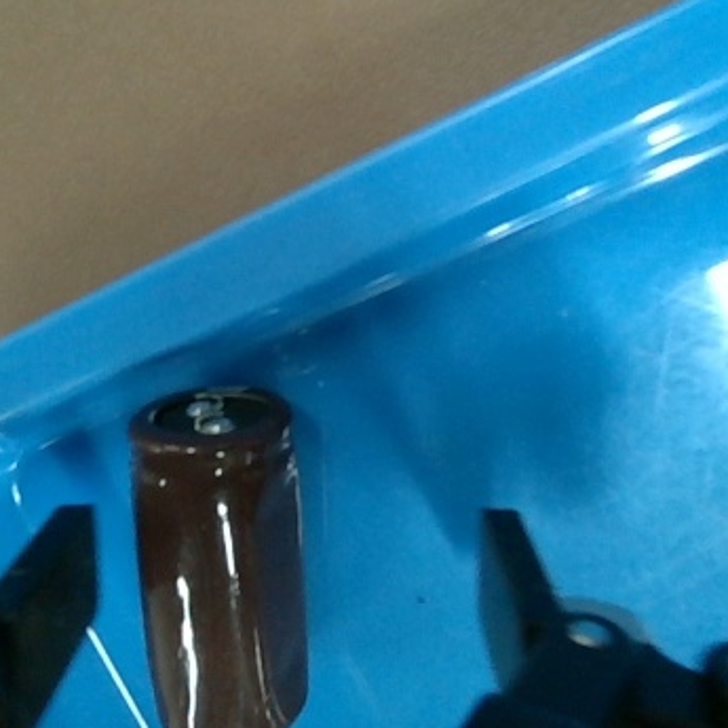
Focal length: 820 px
Q1. Should a centred tool travel towards or away from the right side of the frame to grab the dark brown cylindrical electrolytic capacitor?
A1. Away from.

Q2. If the image were mirrored left to right before planning, on which side, right or left, would the shallow bright blue plastic tray seen at (x=665, y=302) appear?
A2. Left.

Q3. After flipping this image so left swaps with right, is the dark brown cylindrical electrolytic capacitor on the right or left?
A3. Right.

